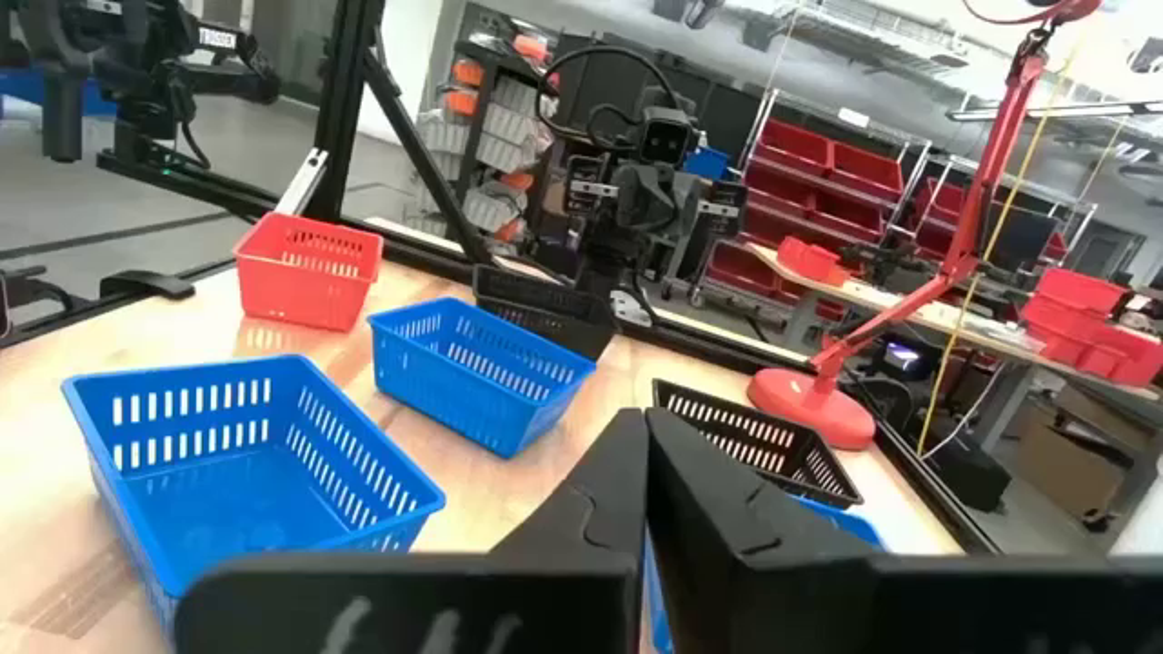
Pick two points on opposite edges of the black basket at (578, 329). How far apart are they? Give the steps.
Physical span: about 16.9 cm
Opposite edges: (474, 272), (611, 337)
Span in the image = sqrt((611 - 474)^2 + (337 - 272)^2) = 152 px
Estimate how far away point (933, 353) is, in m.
3.48
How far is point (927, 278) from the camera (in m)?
2.94
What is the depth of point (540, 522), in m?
0.06
